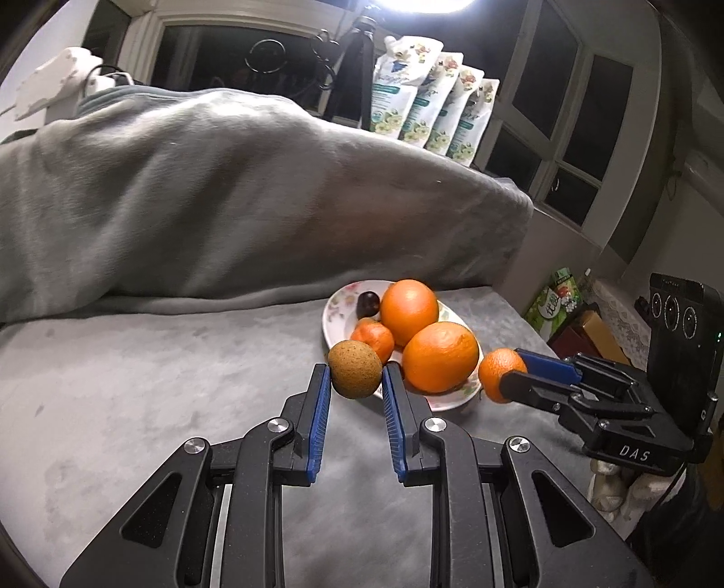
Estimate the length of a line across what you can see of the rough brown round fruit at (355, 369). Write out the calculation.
Physical size ≈ 2.7 cm
Endpoints: (350, 340), (361, 397)
Size in the image = sqrt((361 - 350)^2 + (397 - 340)^2) = 58 px
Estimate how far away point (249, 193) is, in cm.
22.6
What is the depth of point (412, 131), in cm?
43.9
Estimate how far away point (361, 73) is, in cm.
27.1
